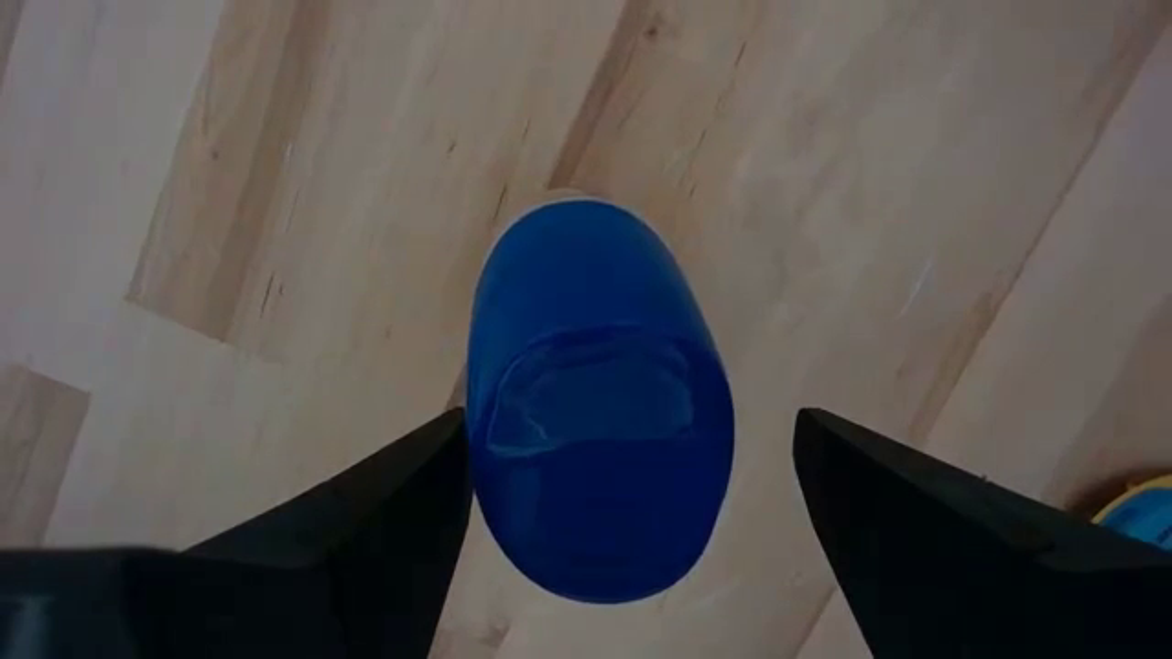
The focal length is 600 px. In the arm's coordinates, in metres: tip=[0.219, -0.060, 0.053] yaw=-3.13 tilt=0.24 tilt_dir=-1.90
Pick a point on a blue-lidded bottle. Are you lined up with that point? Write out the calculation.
Blue-lidded bottle: at (599, 401)
Going straight down, the gripper lands at: (644, 439)
Offset right in the image ≈ -0.011 m
Offset up in the image ≈ 0.012 m
Image right, in the arm's axes = (cos(yaw), sin(yaw)) = (cos(-3.13), sin(-3.13)) = (-1.000, -0.012)
Image up, in the arm's axes = (-sin(yaw), cos(yaw)) = (0.012, -1.000)
Move = offset right · image right + offset up · image up = -0.011 · (-1.000, -0.012) + 0.012 · (0.012, -1.000) = (0.011, -0.012) m
Target = tip + move = (0.219, -0.060) + (0.011, -0.012) = (0.230, -0.072) m
Length of the move = √(0.011² + (-0.012)²) = 0.016 m
Lined up (within 0.02 m)? 0.016 < 0.02, so yes
